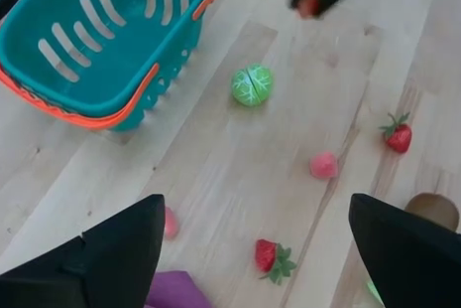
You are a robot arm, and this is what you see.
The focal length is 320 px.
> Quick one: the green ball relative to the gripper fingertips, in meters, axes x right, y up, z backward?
(0.014, 0.104, -0.266)
